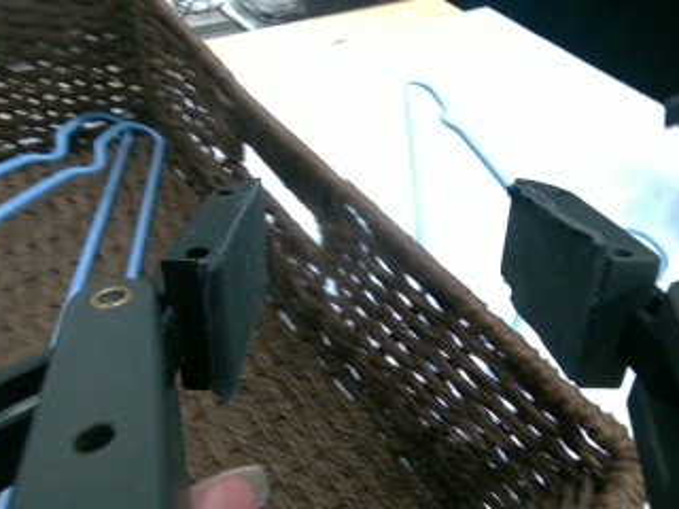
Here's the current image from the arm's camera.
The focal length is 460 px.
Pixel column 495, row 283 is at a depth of 32.2 centimetres.
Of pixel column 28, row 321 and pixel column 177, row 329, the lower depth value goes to pixel column 177, row 329.
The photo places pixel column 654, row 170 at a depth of 44.4 centimetres.
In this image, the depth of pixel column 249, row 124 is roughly 23.5 centimetres.
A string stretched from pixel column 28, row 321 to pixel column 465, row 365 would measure 23.0 centimetres.
